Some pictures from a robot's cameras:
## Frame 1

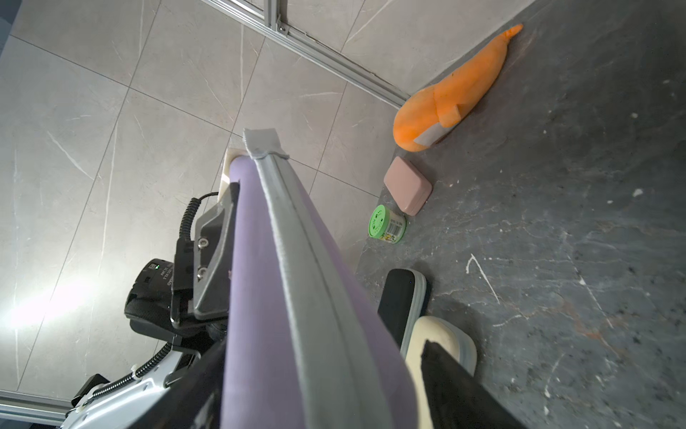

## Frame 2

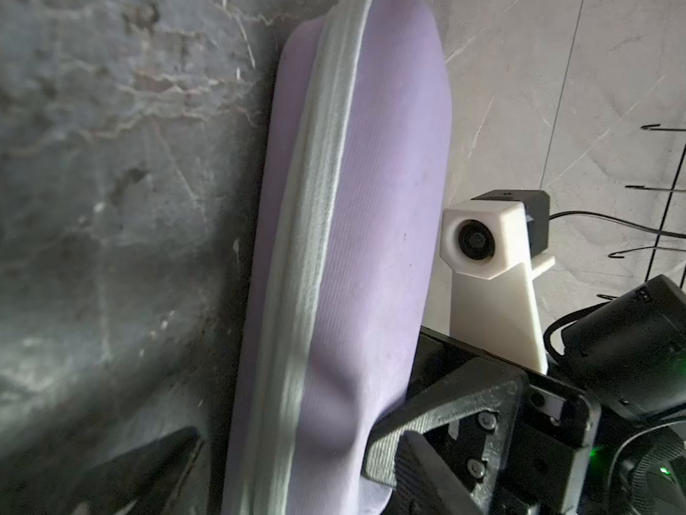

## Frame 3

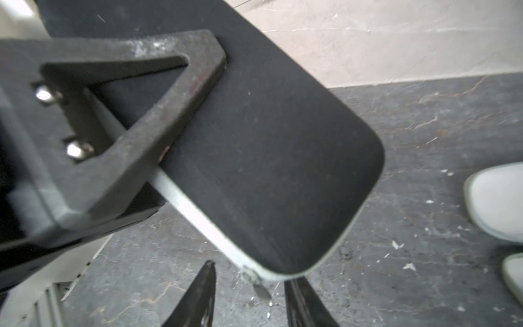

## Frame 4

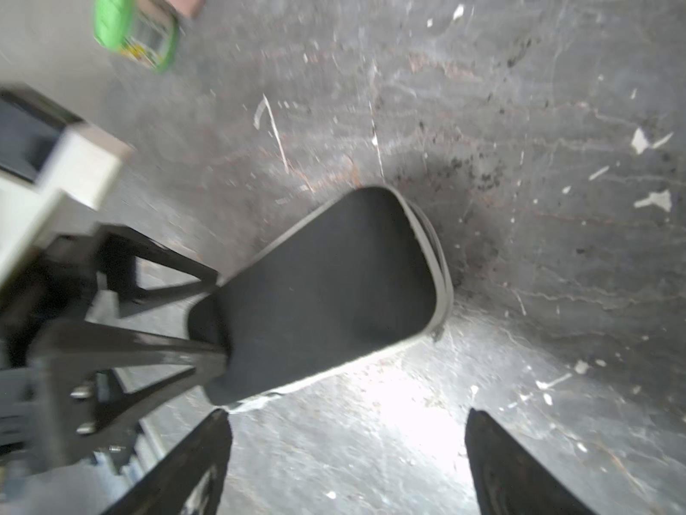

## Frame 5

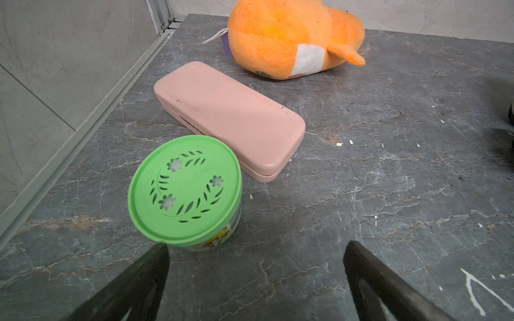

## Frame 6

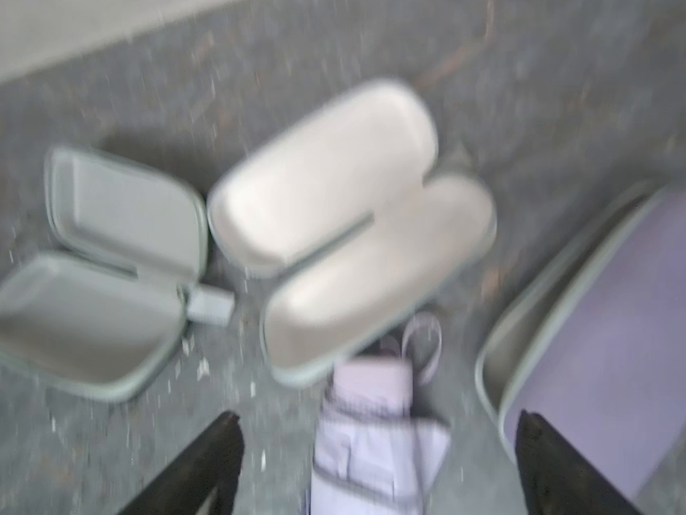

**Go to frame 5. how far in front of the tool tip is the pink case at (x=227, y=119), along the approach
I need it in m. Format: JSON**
{"answer_m": 0.104}

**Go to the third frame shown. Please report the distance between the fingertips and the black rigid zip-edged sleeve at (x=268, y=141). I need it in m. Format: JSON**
{"answer_m": 0.062}

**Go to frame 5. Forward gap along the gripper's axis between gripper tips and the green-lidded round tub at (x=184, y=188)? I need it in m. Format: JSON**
{"answer_m": 0.027}

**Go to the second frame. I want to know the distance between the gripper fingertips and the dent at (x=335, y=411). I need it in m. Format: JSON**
{"answer_m": 0.023}

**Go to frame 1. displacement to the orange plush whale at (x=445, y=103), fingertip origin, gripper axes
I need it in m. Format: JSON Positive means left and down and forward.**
{"left_m": -0.185, "down_m": -0.064, "forward_m": 0.365}

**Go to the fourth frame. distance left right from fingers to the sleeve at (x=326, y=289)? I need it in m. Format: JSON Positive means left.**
{"left_m": 0.014}

